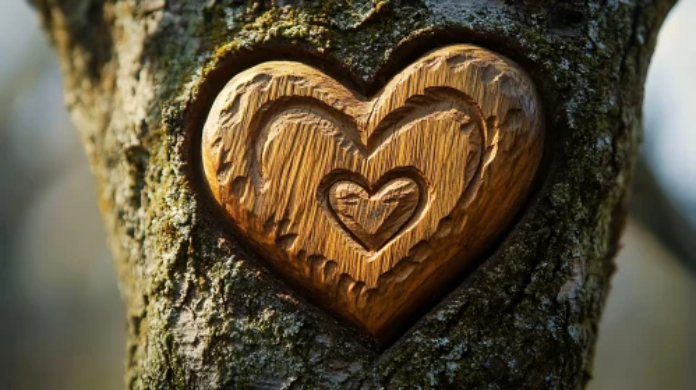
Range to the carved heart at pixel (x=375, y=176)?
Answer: approx. 46.7 cm
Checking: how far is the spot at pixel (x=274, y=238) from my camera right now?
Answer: approx. 46.8 cm
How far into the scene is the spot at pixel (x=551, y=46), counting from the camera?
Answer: approx. 49.3 cm
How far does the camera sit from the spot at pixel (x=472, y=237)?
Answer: approx. 47.1 cm
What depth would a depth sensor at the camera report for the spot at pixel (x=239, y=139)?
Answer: approx. 46.8 cm
